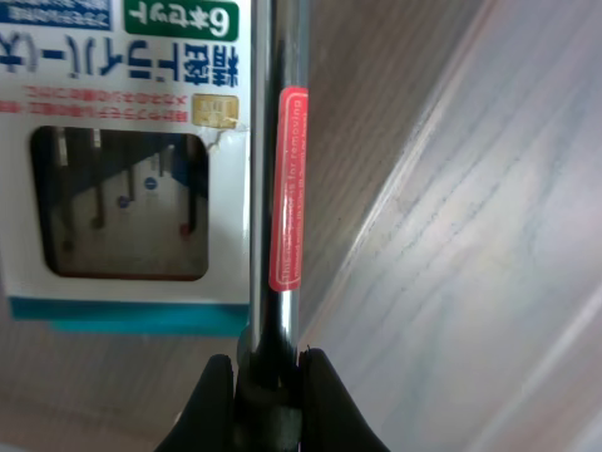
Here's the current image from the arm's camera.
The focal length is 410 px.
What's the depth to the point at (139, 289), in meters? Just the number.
0.120
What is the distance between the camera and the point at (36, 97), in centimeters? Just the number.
10.3
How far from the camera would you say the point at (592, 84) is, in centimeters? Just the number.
14.0
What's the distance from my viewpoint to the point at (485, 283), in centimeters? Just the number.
16.3
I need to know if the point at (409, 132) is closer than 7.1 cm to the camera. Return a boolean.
false
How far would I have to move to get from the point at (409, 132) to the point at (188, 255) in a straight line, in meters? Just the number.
0.084
